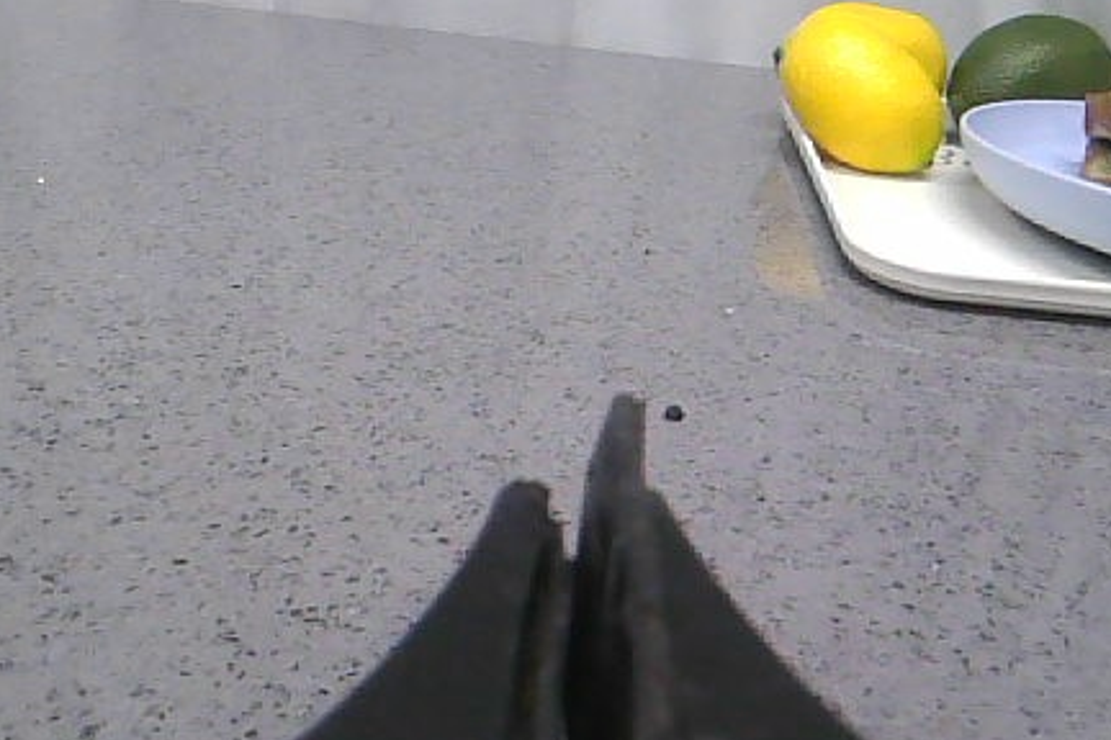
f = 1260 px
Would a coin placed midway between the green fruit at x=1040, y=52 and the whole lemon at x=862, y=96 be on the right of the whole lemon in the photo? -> Yes.
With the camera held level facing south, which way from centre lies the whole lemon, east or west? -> West.
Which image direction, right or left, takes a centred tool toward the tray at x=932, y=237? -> Right.
